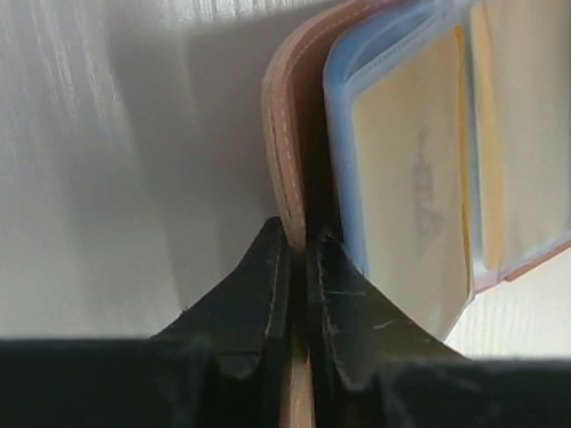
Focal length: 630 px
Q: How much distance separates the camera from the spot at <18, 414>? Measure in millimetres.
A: Somewhere near 33 mm.
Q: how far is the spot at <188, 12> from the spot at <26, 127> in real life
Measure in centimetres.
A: I'd say 4.0 cm.
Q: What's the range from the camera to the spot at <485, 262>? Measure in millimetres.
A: The spot at <485, 262> sits about 171 mm away.
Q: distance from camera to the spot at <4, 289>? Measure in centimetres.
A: I'd estimate 13.1 cm.
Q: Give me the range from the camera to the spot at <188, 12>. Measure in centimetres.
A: Somewhere near 12.9 cm.
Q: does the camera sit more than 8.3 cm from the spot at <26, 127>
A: Yep
